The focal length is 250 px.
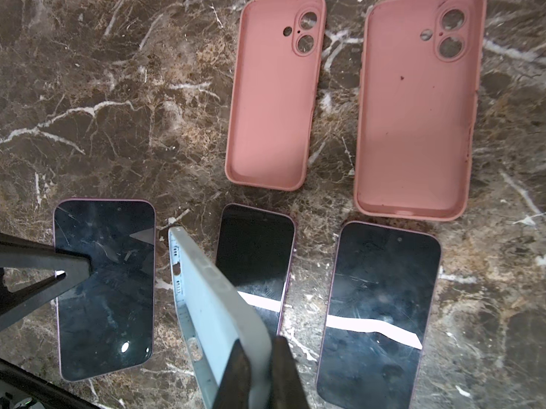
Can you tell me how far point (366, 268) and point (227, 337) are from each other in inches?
5.34

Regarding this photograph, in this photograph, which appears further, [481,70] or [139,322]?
[139,322]

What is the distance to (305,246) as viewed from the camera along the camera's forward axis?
22.0cm

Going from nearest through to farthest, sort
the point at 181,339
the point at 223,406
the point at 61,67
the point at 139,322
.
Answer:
the point at 223,406 → the point at 139,322 → the point at 181,339 → the point at 61,67

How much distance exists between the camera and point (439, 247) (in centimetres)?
18.2

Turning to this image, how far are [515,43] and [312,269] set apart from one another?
207 mm

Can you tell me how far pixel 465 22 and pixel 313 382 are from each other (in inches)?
11.32

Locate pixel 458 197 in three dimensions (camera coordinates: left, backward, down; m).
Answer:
(-0.133, -0.186, -0.004)

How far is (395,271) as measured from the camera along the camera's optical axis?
0.631 ft

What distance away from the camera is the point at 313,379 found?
0.725ft

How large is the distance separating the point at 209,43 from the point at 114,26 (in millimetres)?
124

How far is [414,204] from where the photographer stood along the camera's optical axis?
19.5cm

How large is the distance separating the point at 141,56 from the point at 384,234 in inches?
11.40

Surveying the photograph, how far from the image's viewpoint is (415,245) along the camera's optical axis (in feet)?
0.615

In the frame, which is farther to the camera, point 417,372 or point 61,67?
point 61,67

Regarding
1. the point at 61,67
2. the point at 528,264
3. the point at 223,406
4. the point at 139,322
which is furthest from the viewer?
the point at 61,67

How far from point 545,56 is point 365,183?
13.3 centimetres

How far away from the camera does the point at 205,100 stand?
0.243 meters

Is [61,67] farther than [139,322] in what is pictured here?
Yes

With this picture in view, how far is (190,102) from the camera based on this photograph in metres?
0.247

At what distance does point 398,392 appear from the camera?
0.196 m

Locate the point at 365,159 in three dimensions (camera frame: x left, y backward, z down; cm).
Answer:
(-7.3, -20.3, -3.3)

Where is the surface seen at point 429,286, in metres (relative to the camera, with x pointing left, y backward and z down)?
(-0.113, -0.186, 0.056)
